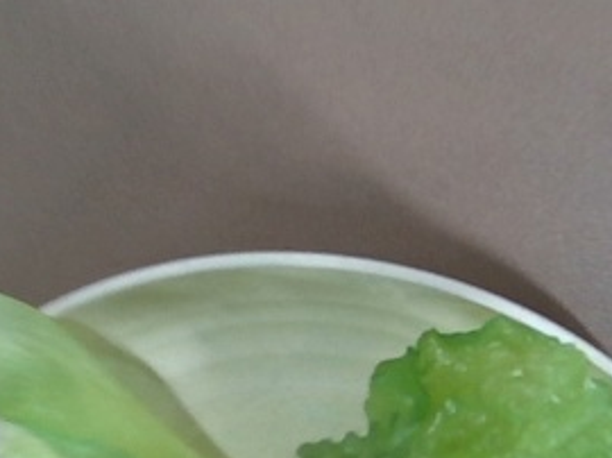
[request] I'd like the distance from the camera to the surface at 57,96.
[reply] 8.2 inches
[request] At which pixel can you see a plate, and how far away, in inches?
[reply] 259,318, 7.7 inches
